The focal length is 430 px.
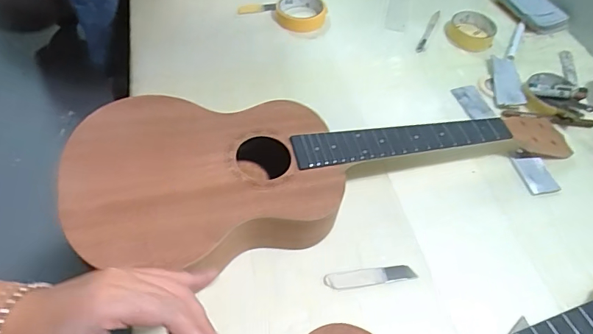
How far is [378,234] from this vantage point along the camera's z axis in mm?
515

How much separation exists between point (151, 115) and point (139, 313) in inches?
11.52

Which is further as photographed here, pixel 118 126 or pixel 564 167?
pixel 564 167

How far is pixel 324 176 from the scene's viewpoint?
0.48 meters

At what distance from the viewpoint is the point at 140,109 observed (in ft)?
1.65

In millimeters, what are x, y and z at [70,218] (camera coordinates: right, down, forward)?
(-217, 50, 416)

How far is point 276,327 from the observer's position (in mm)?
443

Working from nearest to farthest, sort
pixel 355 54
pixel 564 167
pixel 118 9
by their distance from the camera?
pixel 564 167 → pixel 355 54 → pixel 118 9

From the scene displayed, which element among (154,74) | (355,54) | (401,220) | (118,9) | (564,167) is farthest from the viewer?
(118,9)

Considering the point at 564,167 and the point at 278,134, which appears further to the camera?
the point at 564,167

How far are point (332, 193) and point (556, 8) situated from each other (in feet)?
2.05

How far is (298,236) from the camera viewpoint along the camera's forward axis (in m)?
0.48

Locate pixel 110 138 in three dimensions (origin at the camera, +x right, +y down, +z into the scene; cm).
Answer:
(-20.5, -3.1, 47.6)

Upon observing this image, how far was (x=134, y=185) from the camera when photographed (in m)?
0.45

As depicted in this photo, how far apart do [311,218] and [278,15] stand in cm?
43.2

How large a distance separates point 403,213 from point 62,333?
390 millimetres

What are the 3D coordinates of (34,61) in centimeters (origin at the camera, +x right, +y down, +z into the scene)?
(-114.0, -45.9, 187.5)

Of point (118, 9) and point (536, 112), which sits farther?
point (118, 9)

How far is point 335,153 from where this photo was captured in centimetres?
49.8

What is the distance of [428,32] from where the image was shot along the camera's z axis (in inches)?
29.32

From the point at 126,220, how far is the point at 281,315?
0.18 metres

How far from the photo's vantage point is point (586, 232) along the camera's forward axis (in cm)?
53.4

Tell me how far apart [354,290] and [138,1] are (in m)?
0.76
